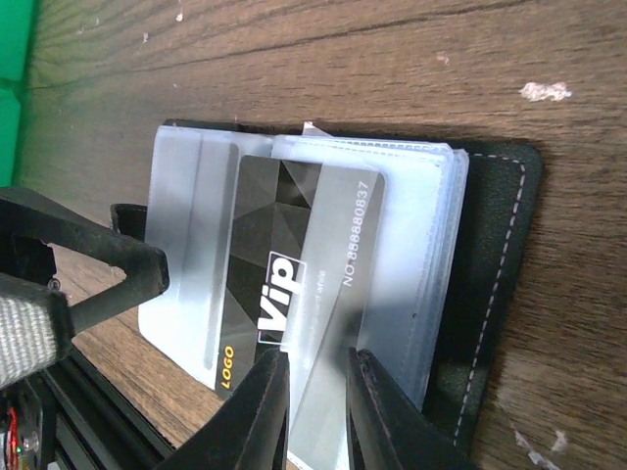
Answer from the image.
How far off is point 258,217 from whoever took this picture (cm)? Depth: 12.0 cm.
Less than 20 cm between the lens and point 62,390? no
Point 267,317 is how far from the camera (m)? It's 0.119 m away.
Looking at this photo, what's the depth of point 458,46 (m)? The depth is 0.092 m.
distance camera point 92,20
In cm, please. About 23.9 cm from the camera.
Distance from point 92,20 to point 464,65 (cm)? approx 24.9 cm
